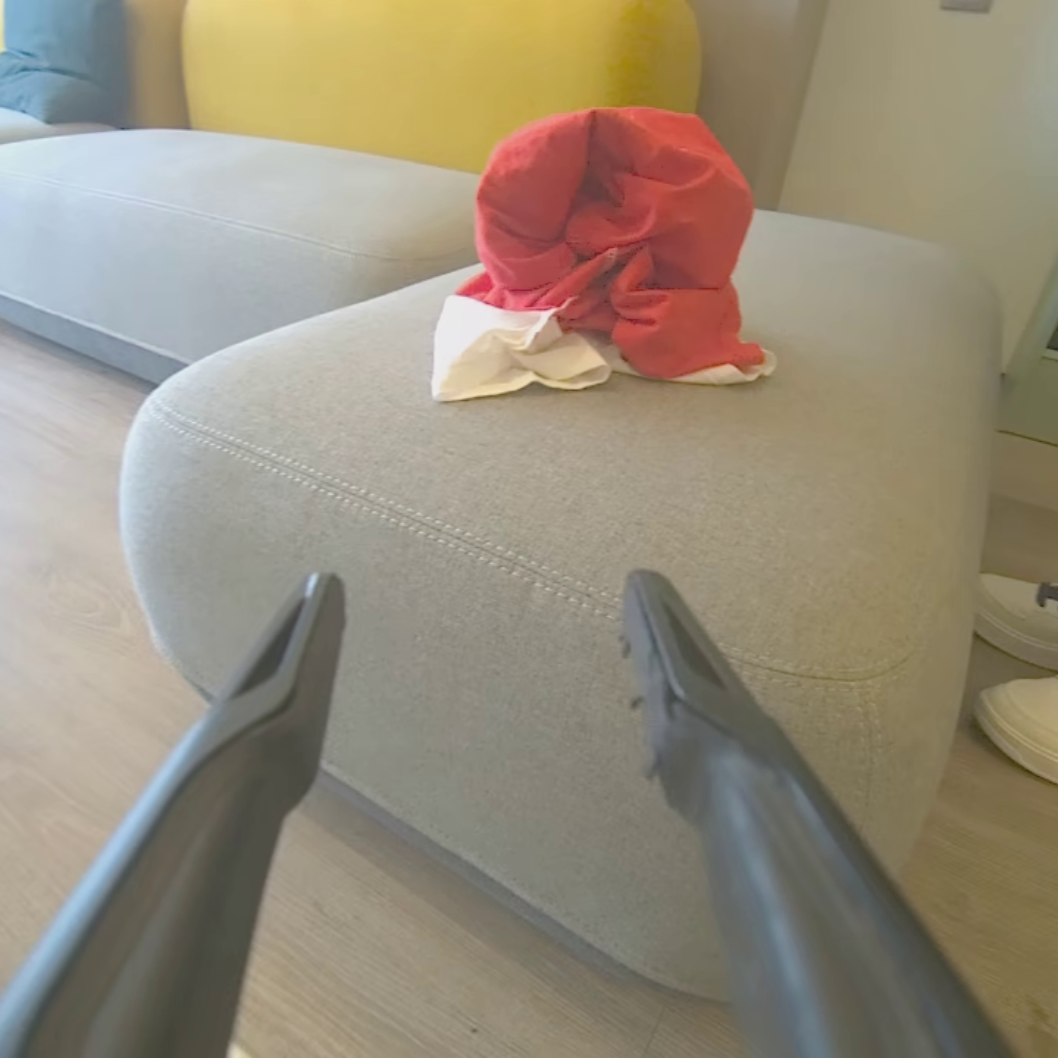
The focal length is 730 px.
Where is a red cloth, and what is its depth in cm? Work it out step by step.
Position in the image: (616, 210)
Endpoints: (480, 253), (743, 235)
Apparent size = sqrt((743 - 480)**2 + (253 - 235)**2) = 264 px
True size ~ 17.3 cm
Distance = focal length * true size / apparent size = 730 * 17.3 / 264 = 47.8 cm
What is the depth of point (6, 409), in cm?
118.9
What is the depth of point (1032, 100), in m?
1.244
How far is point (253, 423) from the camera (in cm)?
47.4
